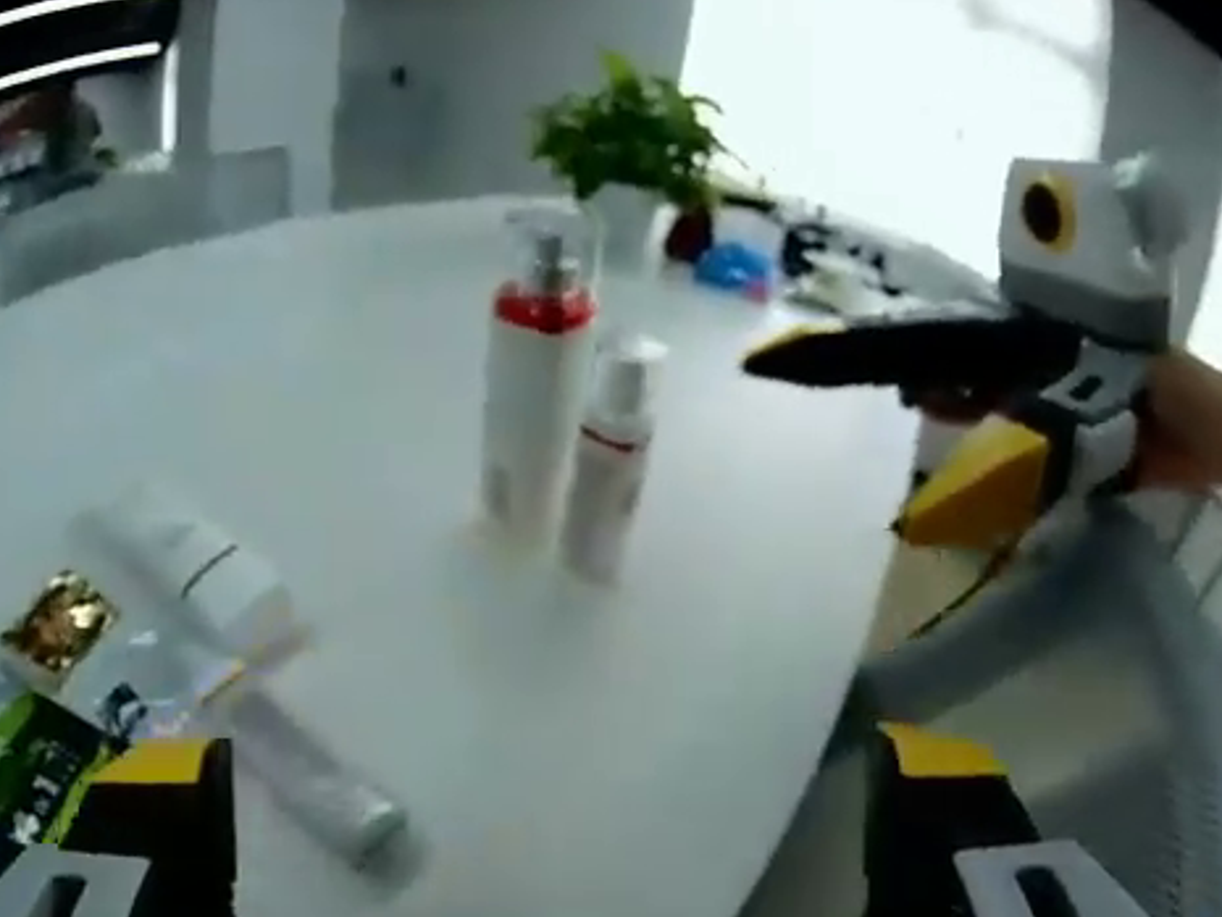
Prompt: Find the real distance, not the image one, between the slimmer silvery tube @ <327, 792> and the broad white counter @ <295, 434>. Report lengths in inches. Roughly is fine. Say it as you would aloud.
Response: Ten inches.

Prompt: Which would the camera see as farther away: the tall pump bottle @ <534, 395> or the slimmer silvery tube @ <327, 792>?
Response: The tall pump bottle.

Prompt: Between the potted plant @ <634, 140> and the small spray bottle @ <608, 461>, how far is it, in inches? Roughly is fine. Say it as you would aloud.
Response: Thirty-two inches.

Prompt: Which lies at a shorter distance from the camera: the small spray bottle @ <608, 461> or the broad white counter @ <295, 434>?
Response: The small spray bottle.

